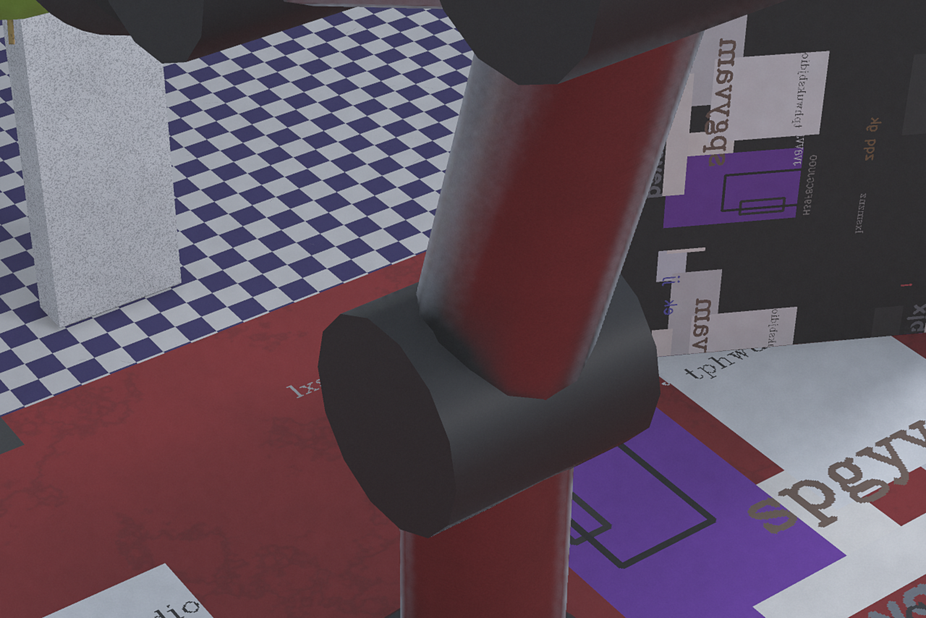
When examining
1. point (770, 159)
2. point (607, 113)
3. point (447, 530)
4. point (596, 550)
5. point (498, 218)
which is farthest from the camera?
point (770, 159)

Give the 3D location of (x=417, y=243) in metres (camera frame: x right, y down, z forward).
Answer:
(-0.057, -0.082, 2.574)

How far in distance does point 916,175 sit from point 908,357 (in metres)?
0.089

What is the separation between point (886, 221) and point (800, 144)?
61 millimetres

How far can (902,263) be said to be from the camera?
3.031 feet

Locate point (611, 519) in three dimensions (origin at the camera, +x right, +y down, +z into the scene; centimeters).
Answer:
(6.1, 8.6, 84.2)

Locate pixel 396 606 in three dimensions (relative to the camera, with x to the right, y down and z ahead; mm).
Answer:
(-26, 115, 799)

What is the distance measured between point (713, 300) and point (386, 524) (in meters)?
0.187

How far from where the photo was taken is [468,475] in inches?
23.78

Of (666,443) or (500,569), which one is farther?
(666,443)

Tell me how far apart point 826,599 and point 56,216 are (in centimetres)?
165.7

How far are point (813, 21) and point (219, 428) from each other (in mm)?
304

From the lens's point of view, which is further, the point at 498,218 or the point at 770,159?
the point at 770,159

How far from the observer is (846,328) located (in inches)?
37.02

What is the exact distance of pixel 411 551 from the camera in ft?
2.194

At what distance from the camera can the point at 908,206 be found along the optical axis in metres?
0.906

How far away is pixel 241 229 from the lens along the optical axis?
2597 mm

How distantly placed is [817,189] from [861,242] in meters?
0.038

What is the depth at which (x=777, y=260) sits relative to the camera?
0.911 meters

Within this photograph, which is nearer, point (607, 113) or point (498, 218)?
point (607, 113)

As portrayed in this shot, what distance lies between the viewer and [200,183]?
2.684m

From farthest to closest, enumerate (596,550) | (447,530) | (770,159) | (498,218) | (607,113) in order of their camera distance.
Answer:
(770,159)
(596,550)
(447,530)
(498,218)
(607,113)

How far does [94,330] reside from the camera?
2.417 meters
